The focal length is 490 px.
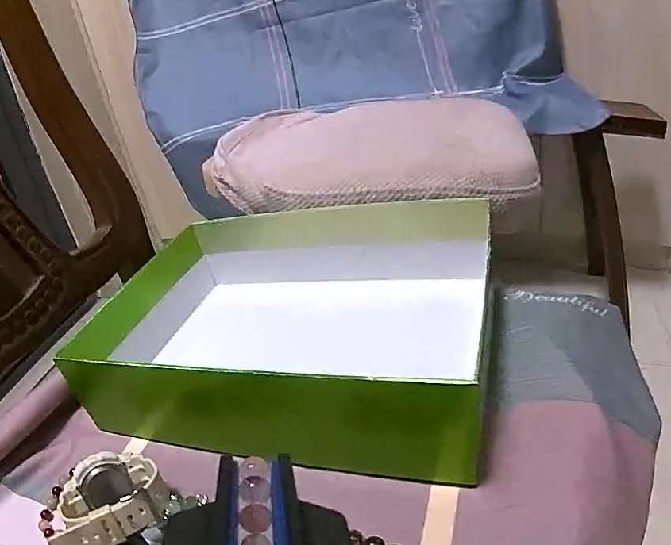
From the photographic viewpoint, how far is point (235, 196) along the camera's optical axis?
1.793 ft

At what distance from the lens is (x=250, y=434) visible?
10.19 inches

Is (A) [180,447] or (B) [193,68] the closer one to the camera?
(A) [180,447]

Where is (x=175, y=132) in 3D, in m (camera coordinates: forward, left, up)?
(1.009, 0.338, 0.318)

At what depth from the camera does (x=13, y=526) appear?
0.789ft

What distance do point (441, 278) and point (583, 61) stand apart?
823mm

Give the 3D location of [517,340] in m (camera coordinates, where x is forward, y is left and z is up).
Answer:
(0.314, -0.124, -0.042)

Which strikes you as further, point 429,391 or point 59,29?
point 59,29

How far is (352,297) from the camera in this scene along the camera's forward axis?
40.6 centimetres

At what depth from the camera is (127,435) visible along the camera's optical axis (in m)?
0.31

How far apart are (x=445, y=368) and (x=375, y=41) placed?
0.86 metres

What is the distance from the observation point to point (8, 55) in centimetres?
34.8

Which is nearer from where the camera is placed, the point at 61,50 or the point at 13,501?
the point at 13,501

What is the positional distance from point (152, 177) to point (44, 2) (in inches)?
25.69

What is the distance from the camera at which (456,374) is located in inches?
12.01

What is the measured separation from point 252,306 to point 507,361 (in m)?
0.23

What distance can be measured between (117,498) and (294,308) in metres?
0.22

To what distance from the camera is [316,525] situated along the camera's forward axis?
0.09 m

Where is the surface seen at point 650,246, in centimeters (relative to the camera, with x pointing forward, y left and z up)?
(106.0, -80.6, 9.8)

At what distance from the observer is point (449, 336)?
33.8 centimetres

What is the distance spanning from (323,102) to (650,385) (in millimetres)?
862

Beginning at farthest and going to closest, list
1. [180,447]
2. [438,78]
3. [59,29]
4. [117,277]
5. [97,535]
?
1. [59,29]
2. [438,78]
3. [117,277]
4. [180,447]
5. [97,535]

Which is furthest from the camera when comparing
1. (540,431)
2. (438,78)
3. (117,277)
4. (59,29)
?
(59,29)
